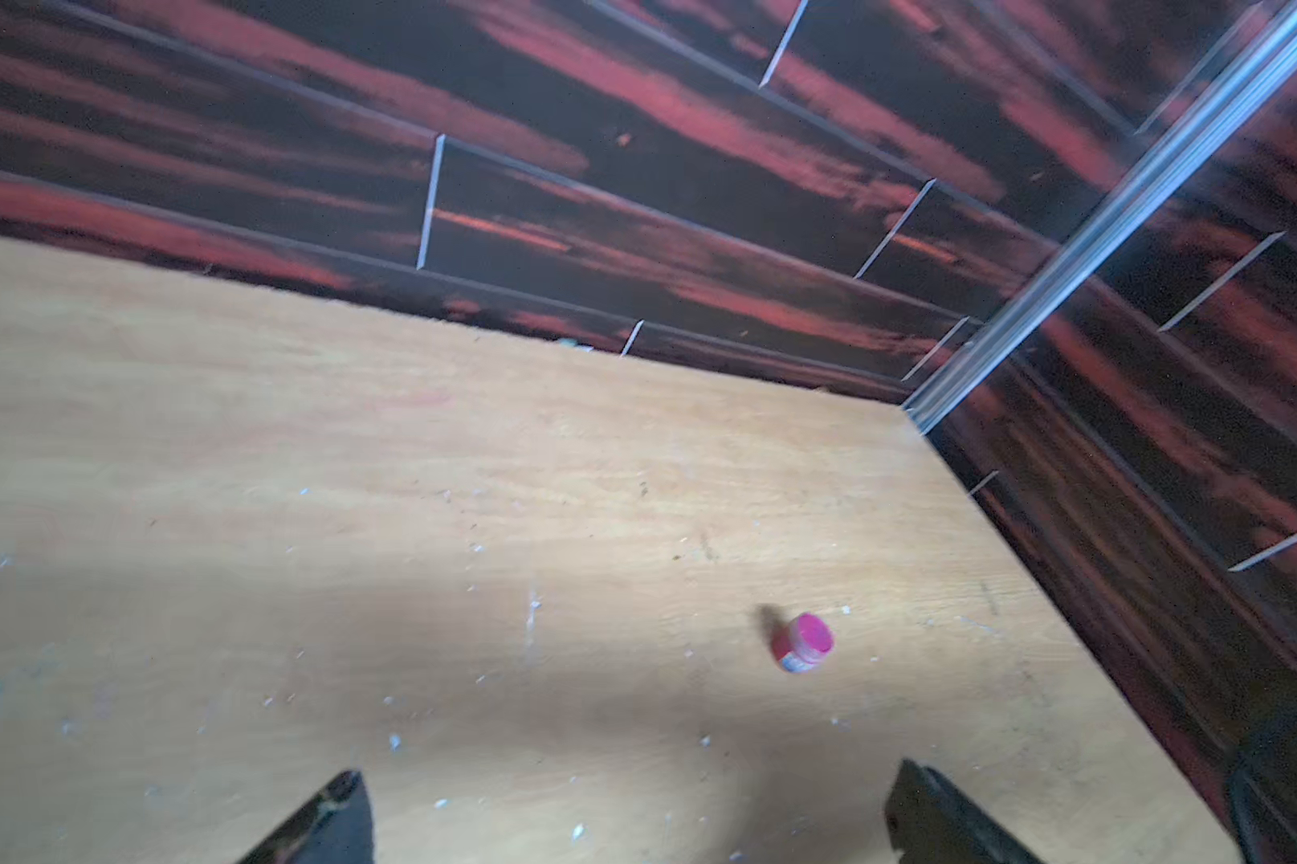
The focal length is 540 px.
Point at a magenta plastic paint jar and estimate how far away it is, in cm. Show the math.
Pixel: (802, 644)
Opposite edges: (777, 660), (828, 628)
Size in the image = sqrt((828 - 777)^2 + (660 - 628)^2) = 60 px
Actual size: about 4.4 cm
Depth = focal length * actual size / size in the image = 540 * 4.4 / 60 = 39.6 cm
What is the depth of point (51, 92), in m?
0.31
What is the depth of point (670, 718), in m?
0.35
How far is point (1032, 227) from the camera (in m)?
0.62
